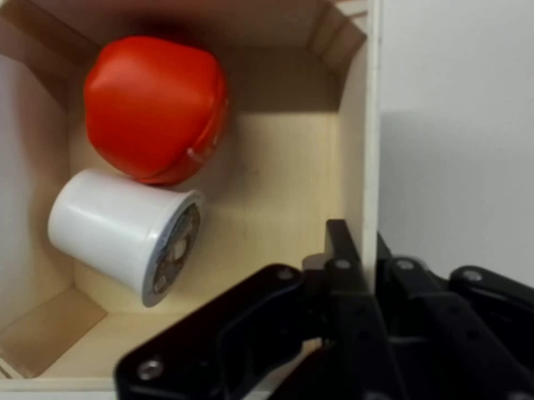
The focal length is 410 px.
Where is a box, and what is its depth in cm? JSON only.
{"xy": [293, 177], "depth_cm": 19.0}
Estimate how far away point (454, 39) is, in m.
0.226
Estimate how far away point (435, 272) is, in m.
0.252
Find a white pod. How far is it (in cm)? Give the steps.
Position in the image: (110, 222)
Edge pixels: (66, 185), (187, 258)
Apparent span = √((187 - 66)² + (258 - 185)²) = 141 px
True span ≈ 5.7 cm
Distance = focal length · true span / apparent span = 410 · 5.7 / 141 = 16.6 cm
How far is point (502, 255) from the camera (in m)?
0.245
